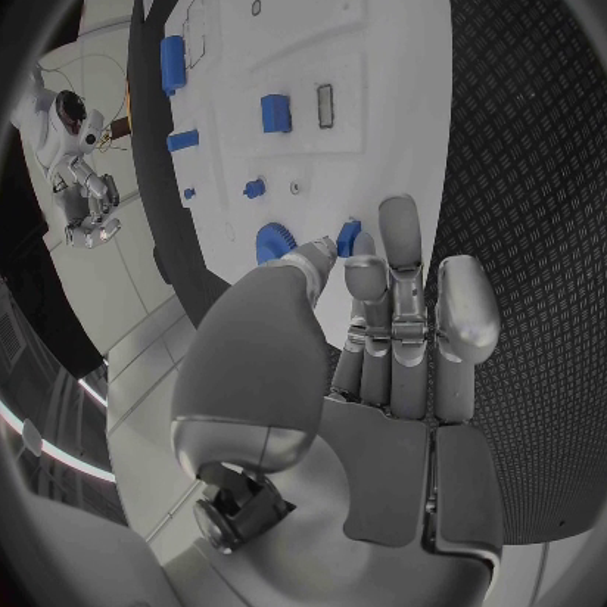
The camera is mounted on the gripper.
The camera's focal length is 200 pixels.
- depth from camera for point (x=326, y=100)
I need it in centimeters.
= 9.9
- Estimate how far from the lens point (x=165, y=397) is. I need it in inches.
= 53.2
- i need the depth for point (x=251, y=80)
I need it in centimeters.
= 12.8
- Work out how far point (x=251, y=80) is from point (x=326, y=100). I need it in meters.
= 0.085
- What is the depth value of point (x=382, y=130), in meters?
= 0.095
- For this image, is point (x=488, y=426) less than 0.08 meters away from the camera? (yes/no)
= no
